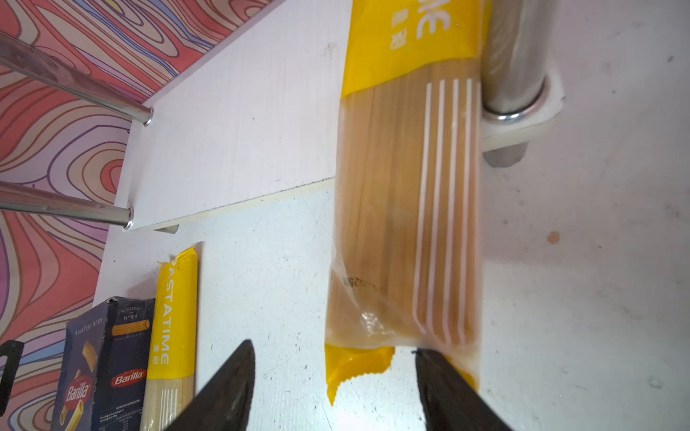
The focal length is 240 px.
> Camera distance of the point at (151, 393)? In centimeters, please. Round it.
The distance between the lens and the point at (151, 393) is 30 centimeters.
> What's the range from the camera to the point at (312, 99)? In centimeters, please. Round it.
The range from the camera to the point at (312, 99) is 20 centimeters.
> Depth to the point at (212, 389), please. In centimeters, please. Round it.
The point at (212, 389) is at a depth of 7 centimeters.
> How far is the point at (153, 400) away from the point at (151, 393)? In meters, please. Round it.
Going straight from the point at (153, 400) to the point at (151, 393) covers 0.01 meters.
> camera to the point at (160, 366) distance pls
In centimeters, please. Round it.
The camera sees the point at (160, 366) at a depth of 30 centimeters.
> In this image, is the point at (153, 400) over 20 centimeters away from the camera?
Yep
